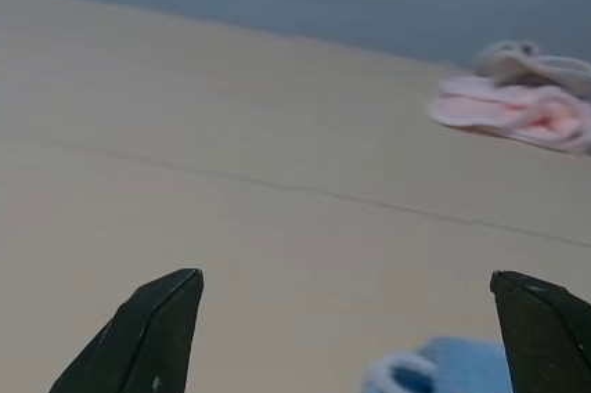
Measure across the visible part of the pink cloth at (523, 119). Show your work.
Real size ≈ 6.5 cm
Endpoints: (519, 140), (531, 87)
Size in the image = √((531 - 519)² + (140 - 87)²) = 54 px
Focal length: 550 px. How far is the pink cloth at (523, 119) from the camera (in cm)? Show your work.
Depth = focal length · real size / size in the image = 550 · 6.5 / 54 = 66.2 cm
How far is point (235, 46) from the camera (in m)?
0.82
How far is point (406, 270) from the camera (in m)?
0.36
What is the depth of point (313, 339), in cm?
28.4
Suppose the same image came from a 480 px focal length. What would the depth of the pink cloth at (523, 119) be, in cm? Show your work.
Depth = focal length · real size / size in the image = 480 · 6.5 / 54 = 57.8 cm
